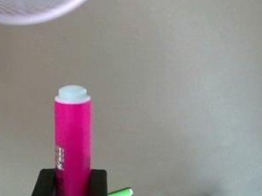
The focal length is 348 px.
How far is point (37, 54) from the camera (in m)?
0.36
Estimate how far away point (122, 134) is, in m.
0.54
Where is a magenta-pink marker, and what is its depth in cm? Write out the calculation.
Position in the image: (71, 144)
Edges: (55, 177), (89, 177)
Apparent size = 89 − 55 = 34 px
Real size ≈ 1.4 cm
Depth = focal length × real size ÷ apparent size = 348 × 1.4 ÷ 34 = 14.3 cm
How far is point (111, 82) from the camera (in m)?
0.43
